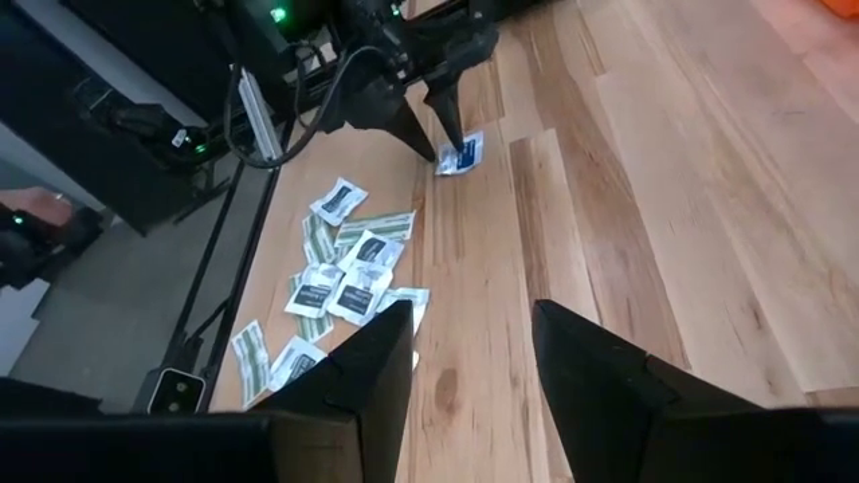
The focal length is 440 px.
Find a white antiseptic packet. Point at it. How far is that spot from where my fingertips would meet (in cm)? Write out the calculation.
Where the fingertips would meet: pixel (479, 314), depth ~ 10.9 cm
White antiseptic packet: pixel (346, 195), depth ~ 48.2 cm
Forward = object depth - fingertip depth = 48.2 - 10.9 = 37.3 cm
Right of the fingertips ~ -11.0 cm
Down from the fingertips ~ -6.9 cm
Straight-line distance = sqrt(forward**2 + right**2 + down**2) = sqrt(37.3**2 + (-11.0)**2 + (-6.9)**2) = 39.5 cm
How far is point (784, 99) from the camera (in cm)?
30.3
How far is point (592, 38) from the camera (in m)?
0.437
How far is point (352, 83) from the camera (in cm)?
33.7
